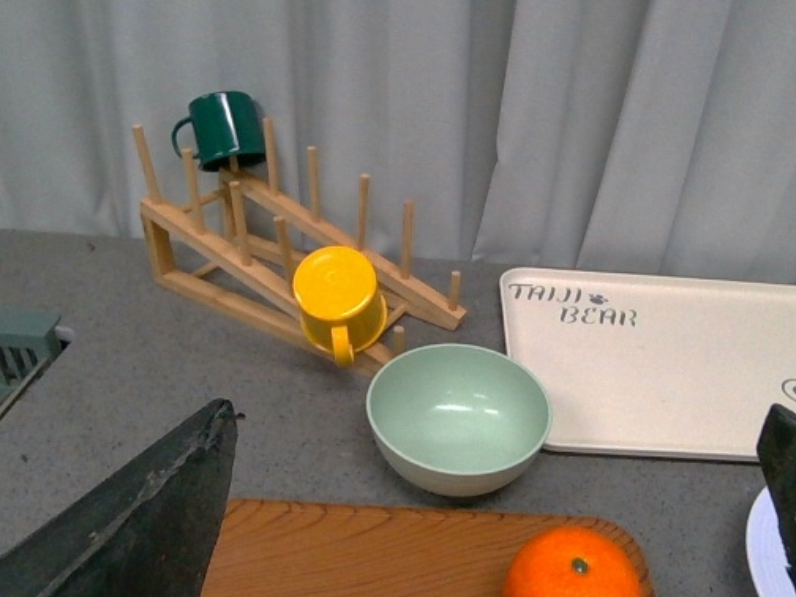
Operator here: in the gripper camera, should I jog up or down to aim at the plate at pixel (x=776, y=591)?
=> Down
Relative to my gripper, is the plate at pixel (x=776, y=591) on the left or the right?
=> Right
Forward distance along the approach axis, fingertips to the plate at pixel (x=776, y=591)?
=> Around 6.5 in
